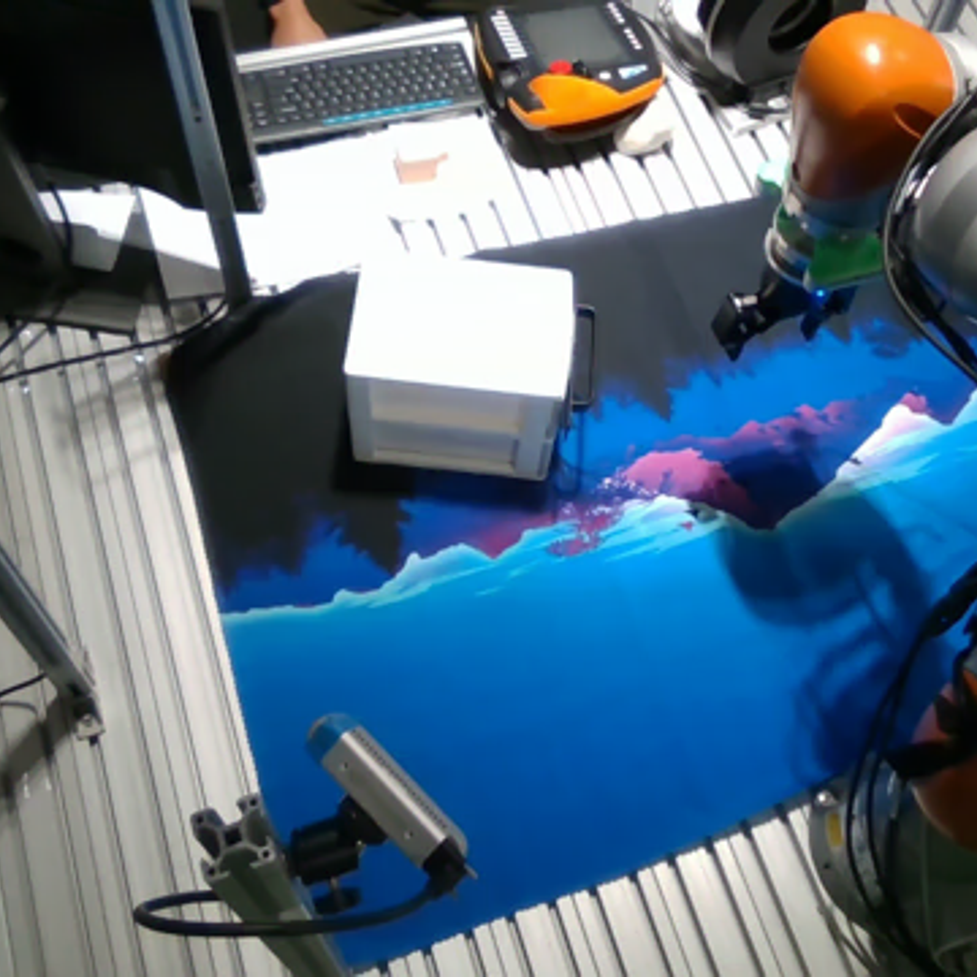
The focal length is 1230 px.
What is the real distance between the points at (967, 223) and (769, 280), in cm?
37.3
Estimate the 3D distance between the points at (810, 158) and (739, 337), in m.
0.28
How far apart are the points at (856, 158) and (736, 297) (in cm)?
26.2
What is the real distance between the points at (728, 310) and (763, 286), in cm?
4.5
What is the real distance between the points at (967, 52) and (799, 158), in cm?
15.6
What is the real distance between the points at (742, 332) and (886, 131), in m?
0.34
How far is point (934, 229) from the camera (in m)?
0.88
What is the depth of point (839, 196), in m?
1.05
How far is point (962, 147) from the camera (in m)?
0.88
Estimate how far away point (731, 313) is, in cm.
124.7
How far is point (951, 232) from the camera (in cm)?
87.0
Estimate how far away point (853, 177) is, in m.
1.02
